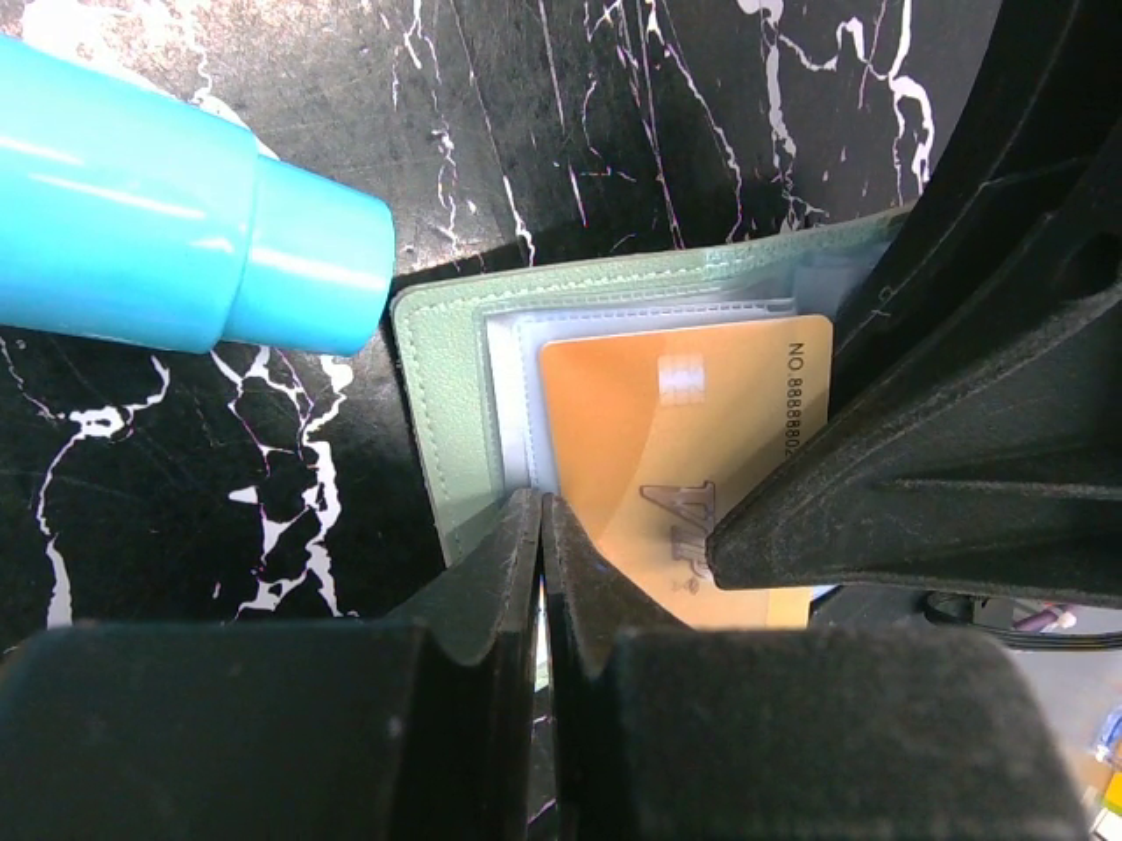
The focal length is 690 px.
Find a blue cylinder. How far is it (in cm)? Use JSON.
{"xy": [153, 232], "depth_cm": 7.7}
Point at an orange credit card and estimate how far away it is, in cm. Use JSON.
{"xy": [672, 421], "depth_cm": 13.2}
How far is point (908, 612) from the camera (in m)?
0.287
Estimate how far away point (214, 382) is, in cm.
11.2
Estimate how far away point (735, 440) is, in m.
0.132
